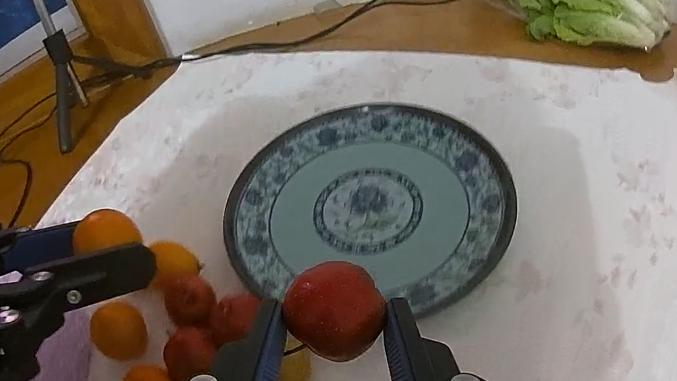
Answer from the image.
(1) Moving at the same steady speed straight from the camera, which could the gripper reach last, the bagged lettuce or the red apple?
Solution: The bagged lettuce.
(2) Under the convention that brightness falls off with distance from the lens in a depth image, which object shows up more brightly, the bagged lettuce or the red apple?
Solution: The red apple.
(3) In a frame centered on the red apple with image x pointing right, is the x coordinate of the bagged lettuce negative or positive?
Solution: Positive.
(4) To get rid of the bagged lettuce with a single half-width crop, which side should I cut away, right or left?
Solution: Right.
